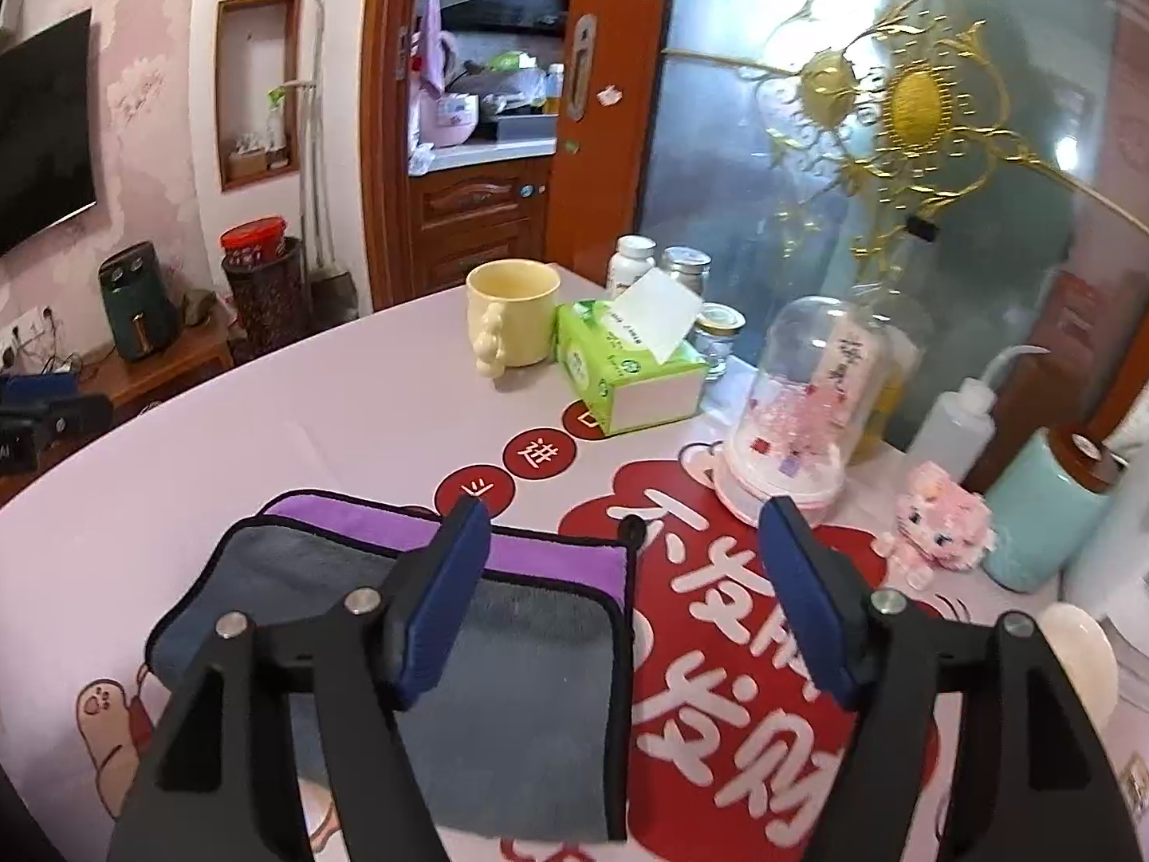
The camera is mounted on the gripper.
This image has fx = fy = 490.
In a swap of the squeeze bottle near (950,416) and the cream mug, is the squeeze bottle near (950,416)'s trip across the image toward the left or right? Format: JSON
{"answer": "left"}
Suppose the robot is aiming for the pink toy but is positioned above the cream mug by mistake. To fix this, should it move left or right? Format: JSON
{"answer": "right"}
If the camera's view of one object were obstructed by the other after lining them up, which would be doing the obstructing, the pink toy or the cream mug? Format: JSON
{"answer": "the pink toy"}
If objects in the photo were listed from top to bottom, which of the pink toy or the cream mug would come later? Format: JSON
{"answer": "the pink toy"}
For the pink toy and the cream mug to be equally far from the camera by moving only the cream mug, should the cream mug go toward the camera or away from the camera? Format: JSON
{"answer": "toward the camera"}
